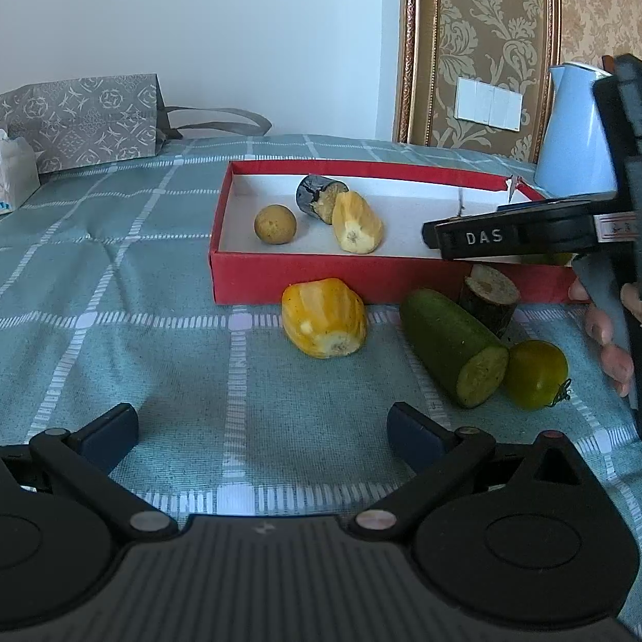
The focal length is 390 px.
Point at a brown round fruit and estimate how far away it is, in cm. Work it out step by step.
Location: (275, 223)
Edge pixels: (254, 224), (297, 224)
Size in the image = 297 - 254 = 43 px
Actual size ≈ 3.0 cm
Depth = focal length * actual size / size in the image = 390 * 3.0 / 43 = 27.2 cm
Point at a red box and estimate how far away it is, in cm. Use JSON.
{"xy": [255, 280], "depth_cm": 20.7}
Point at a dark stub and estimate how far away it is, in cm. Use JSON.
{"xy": [317, 198], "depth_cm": 28.4}
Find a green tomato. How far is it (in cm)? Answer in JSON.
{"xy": [535, 366], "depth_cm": 14.3}
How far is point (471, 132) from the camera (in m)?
0.656
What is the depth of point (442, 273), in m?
0.202
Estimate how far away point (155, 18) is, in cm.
57.8
